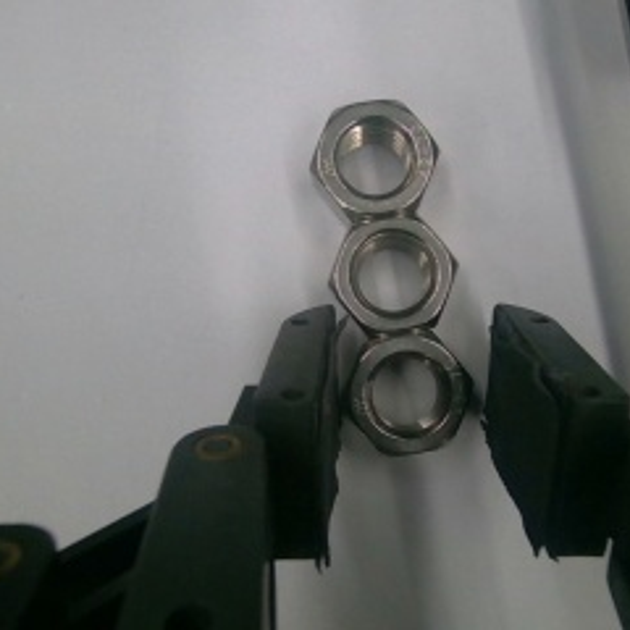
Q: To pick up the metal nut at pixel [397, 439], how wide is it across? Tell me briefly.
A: Something like 2.0cm.
